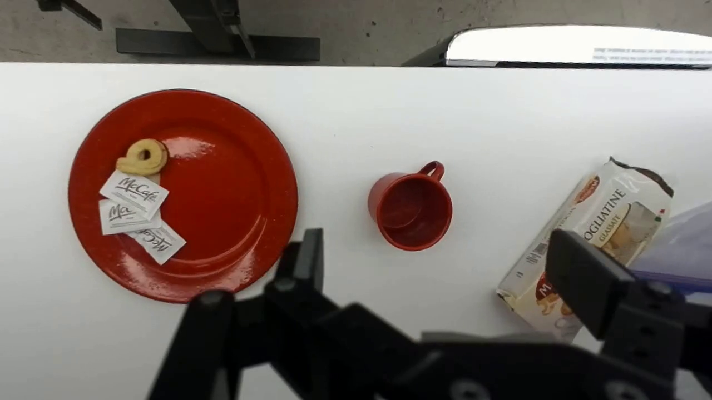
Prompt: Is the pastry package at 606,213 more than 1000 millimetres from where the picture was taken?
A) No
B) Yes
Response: A) No

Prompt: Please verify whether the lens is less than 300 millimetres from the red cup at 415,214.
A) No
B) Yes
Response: A) No

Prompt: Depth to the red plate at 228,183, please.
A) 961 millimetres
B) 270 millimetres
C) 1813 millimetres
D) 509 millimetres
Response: D) 509 millimetres

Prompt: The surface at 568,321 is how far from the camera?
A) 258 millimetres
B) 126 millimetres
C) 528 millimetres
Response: C) 528 millimetres

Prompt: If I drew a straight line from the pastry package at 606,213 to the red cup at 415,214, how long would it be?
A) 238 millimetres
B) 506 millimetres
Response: A) 238 millimetres

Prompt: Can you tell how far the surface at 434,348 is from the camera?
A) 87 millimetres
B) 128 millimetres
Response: A) 87 millimetres

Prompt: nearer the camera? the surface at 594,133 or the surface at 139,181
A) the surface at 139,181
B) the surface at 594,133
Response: A) the surface at 139,181

